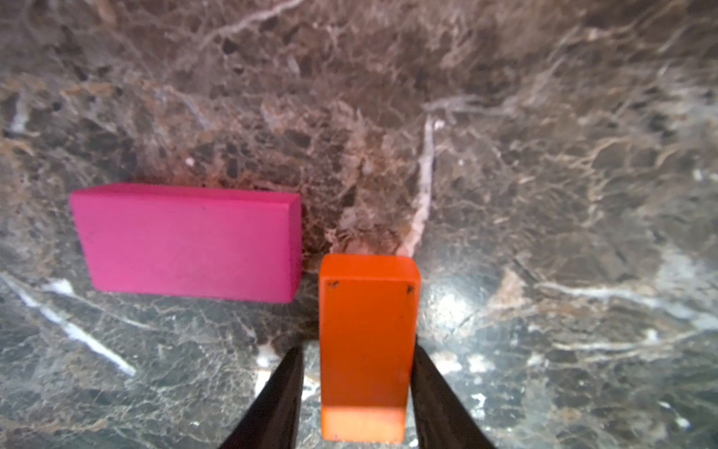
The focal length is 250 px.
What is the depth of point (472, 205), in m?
0.079
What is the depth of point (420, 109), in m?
0.072
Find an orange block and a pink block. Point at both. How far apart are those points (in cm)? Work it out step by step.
Orange block: pixel (370, 287), depth ≈ 7.1 cm
Pink block: pixel (168, 240), depth ≈ 7.0 cm
Offset in the image plane ≈ 5.7 cm
Depth offset = 7.1 − 7.0 = 0.1 cm
Distance = √(offset in the image plane² + depth offset²) = √(5.7² + 0.1²) = 5.7 cm
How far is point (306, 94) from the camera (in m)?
0.072
